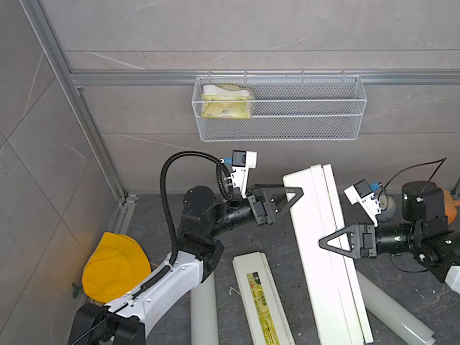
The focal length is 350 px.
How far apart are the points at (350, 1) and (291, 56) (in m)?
0.180
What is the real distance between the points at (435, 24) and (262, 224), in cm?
65.3
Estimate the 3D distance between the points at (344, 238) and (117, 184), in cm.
88.6
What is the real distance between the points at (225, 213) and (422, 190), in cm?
35.2
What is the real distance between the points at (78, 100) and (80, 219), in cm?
32.6
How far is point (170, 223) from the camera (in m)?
0.636
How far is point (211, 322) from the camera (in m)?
0.885
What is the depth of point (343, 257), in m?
0.641
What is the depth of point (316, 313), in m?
0.658
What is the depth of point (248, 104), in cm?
89.1
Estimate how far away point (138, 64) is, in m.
0.916
